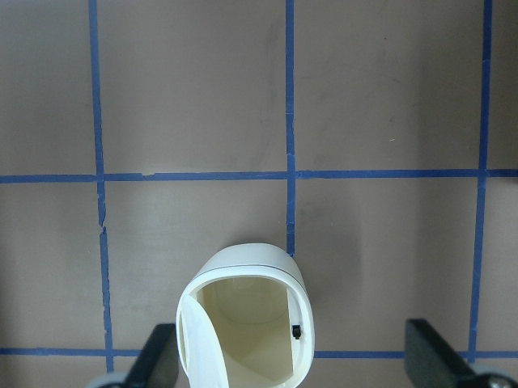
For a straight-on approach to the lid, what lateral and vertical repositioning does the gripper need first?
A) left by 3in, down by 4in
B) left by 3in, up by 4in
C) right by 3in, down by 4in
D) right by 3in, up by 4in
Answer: A) left by 3in, down by 4in
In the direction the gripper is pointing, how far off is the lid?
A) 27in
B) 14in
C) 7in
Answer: C) 7in
